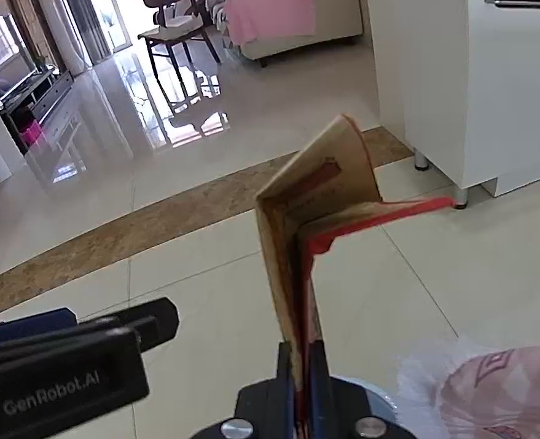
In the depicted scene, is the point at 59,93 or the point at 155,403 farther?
the point at 59,93

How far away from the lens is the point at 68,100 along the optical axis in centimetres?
359.3

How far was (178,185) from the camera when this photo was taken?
1.49 meters

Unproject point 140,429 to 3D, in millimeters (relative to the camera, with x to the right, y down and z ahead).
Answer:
(-312, 477, 746)

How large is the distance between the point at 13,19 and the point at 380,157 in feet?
15.66

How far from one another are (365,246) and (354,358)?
34.1cm

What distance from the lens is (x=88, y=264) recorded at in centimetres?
125.5

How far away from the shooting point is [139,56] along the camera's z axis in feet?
13.14

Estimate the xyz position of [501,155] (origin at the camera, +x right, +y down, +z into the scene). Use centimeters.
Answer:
(66.4, -20.2, 94.1)

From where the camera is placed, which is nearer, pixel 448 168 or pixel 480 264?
pixel 480 264

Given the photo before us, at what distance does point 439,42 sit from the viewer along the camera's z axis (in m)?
0.82

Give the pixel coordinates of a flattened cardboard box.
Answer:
(311, 217)

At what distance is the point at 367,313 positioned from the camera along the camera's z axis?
2.797 ft

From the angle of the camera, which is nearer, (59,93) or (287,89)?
(287,89)

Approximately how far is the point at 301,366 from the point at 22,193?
2.49 metres

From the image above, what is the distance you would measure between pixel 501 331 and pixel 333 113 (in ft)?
4.03

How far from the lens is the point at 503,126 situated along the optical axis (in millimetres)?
875

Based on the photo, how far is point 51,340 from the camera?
0.292ft
